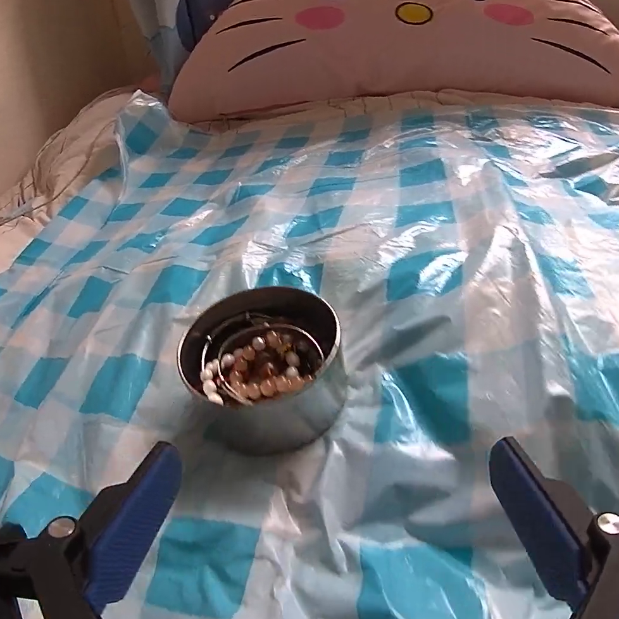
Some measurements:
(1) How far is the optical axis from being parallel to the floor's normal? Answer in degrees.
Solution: about 49 deg
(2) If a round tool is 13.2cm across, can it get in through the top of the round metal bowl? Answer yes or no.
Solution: no
